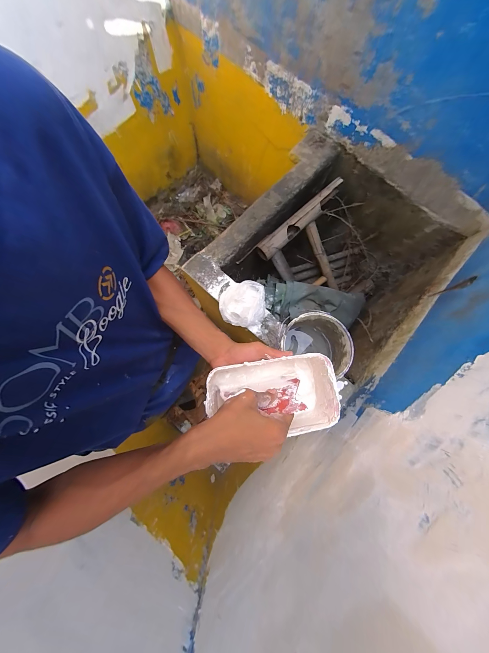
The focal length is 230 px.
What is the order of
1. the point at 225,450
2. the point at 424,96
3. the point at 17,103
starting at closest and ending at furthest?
1. the point at 17,103
2. the point at 225,450
3. the point at 424,96

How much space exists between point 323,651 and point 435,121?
4.198 ft

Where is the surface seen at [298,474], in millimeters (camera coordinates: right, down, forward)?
(156, 423, 644)

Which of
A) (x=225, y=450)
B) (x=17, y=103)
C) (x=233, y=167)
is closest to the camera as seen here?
(x=17, y=103)

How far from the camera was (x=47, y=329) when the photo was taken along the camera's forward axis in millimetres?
216

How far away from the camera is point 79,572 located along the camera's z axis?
46.6cm

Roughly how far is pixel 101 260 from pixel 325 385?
0.35 m

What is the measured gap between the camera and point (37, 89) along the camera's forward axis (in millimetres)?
172

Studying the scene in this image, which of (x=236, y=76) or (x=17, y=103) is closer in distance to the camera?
(x=17, y=103)

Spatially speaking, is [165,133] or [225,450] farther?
[165,133]

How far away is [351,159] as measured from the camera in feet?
3.25

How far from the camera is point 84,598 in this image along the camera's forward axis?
0.44 m

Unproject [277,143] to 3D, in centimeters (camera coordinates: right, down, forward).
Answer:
(17.0, -93.7, 118.0)

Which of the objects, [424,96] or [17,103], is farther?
[424,96]

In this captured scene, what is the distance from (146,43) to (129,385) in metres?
1.56

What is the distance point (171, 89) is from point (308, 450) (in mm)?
1830

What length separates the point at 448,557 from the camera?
25.4 cm

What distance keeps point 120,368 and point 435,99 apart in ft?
3.76

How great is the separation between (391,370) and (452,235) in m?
0.73

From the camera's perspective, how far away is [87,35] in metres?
0.93

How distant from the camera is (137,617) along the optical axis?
1.539 feet

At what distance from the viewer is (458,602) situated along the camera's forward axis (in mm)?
222

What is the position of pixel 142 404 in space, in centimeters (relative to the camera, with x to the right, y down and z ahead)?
(-19.4, 15.0, 43.8)
